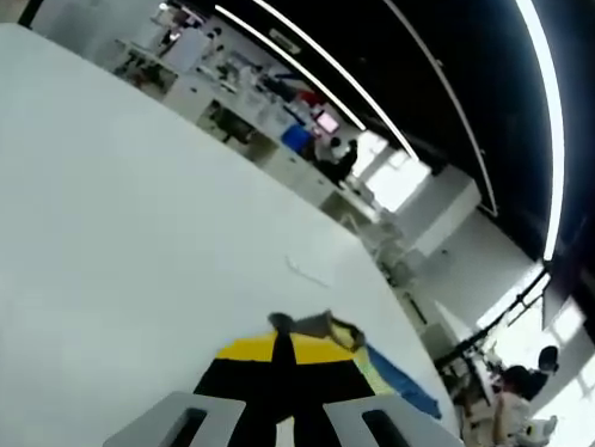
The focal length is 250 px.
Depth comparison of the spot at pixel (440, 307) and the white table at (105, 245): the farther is the spot at pixel (440, 307).
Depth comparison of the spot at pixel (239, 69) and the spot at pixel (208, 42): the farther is the spot at pixel (239, 69).
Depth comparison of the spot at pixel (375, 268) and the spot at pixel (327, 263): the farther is the spot at pixel (375, 268).
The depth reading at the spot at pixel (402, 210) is 471 cm.
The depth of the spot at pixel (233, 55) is 511 cm.
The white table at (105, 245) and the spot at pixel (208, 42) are 222 cm apart.
